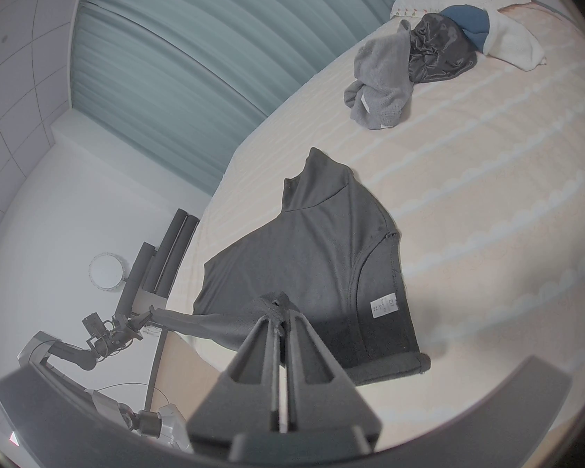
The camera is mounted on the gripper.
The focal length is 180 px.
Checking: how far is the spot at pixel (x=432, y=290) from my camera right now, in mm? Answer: Somewhere near 159 mm.
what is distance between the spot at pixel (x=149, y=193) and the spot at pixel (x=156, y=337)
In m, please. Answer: Roughly 1.948 m in a straight line.
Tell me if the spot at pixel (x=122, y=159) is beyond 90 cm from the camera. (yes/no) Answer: yes
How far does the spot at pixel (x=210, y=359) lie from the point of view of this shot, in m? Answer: Maybe 0.375 m.
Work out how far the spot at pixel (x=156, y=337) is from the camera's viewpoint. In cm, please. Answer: Maybe 182.2 cm.
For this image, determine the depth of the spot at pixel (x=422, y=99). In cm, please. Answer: Approximately 24.5 cm.
